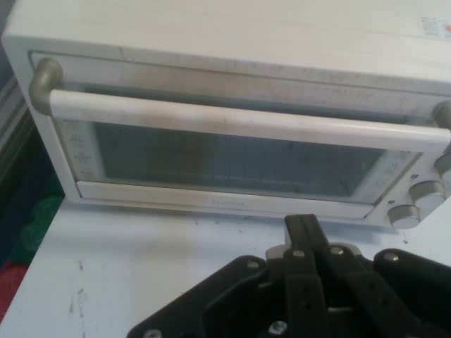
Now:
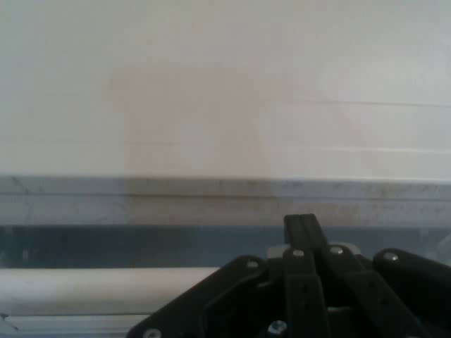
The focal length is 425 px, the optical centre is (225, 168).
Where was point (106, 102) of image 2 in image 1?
[170, 13]
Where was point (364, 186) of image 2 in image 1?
[321, 73]
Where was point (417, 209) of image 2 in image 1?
[355, 94]
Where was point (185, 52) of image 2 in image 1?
out of view
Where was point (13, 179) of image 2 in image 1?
[119, 49]
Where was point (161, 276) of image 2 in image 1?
[199, 108]
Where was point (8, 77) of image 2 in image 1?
out of view
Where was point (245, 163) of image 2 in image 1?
[251, 53]
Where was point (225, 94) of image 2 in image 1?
[242, 15]
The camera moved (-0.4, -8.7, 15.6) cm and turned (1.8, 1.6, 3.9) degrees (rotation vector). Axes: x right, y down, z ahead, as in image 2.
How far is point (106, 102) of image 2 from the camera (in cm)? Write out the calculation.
In image 1: (170, 13)
Lens distortion: small
Without the rotation = (170, 13) rotated by (-1.8, -1.6, -3.9) degrees = (149, 32)
Parallax in y = 32 − 102 = -70 px
Pixels from centre = 32 − 168 = -136 px
Depth = (focal length × move down − pixels from centre × move ahead) ÷ parallax = (425 × (-8.7) − (-136) × 15.6) ÷ (-70) = (-3697.5 − (-2121.6)) ÷ (-70) = -1575.9 ÷ (-70) = 22.5 cm
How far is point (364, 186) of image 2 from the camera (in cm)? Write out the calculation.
In image 1: (321, 73)
Lens distortion: small
Without the rotation = (321, 73) rotated by (-1.8, -1.6, -3.9) degrees = (302, 82)
Parallax in y = 82 − 186 = -104 px
Pixels from centre = 82 − 168 = -86 px
Depth = (focal length × move down − pixels from centre × move ahead) ÷ parallax = (425 × (-8.7) − (-86) × 15.6) ÷ (-104) = (-3697.5 − (-1341.6)) ÷ (-104) = -2355.9 ÷ (-104) = 22.7 cm
